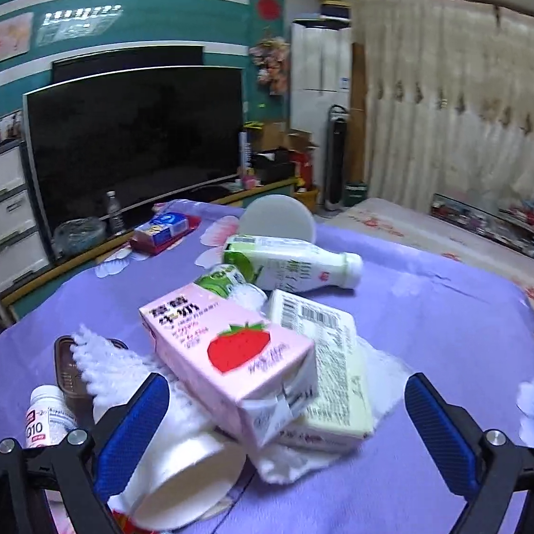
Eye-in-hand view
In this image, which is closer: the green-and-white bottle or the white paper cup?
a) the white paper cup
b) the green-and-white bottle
a) the white paper cup
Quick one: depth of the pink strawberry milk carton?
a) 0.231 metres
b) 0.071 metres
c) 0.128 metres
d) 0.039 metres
c) 0.128 metres
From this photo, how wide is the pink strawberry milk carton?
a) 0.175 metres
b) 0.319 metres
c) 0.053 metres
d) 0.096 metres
c) 0.053 metres
